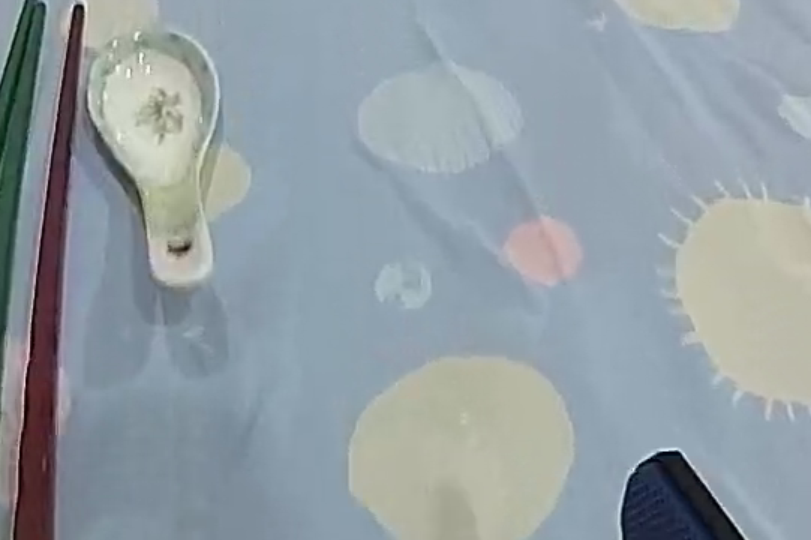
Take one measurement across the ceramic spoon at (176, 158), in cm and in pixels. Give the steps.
Actual size ≈ 2.9 cm
Edges: (110, 158), (218, 158)
Size in pixels = 218 − 110 = 108 px
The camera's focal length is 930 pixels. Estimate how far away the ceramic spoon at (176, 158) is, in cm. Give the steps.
Distance from the camera = focal length × actual size / size in pixels = 930 × 2.9 / 108 = 25.0 cm
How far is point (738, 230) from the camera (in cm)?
21.5
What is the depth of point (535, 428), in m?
0.18
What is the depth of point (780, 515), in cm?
16.1
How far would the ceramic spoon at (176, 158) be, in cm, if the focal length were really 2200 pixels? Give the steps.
Distance from the camera = focal length × actual size / size in pixels = 2200 × 2.9 / 108 = 59.1 cm
